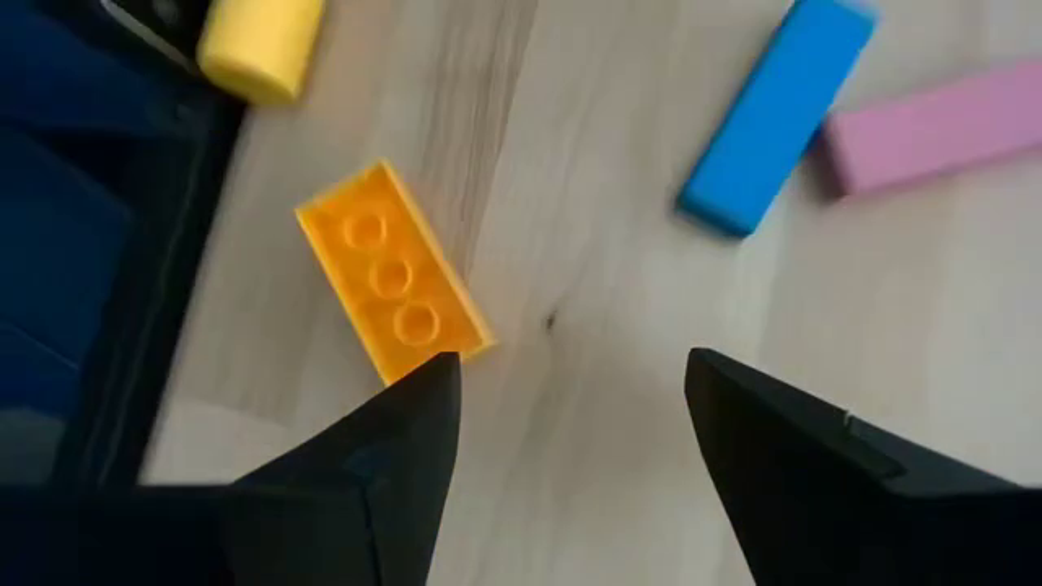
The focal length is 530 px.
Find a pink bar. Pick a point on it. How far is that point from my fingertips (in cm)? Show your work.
Where the fingertips would meet: at (569, 382), depth: about 10.9 cm
Pink bar: at (961, 124), depth: about 15.1 cm
Forward = object depth - fingertip depth = 15.1 - 10.9 = 4.2 cm
Right of the fingertips: about 11.8 cm
Down from the fingertips: about -6.7 cm
Straight-line distance = sqrt(forward^2 + right^2 + down^2) = sqrt(4.2^2 + 11.8^2 + (-6.7)^2) = 14.2 cm
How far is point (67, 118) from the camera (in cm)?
18.6
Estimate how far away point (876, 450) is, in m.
0.064
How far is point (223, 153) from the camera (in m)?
0.186
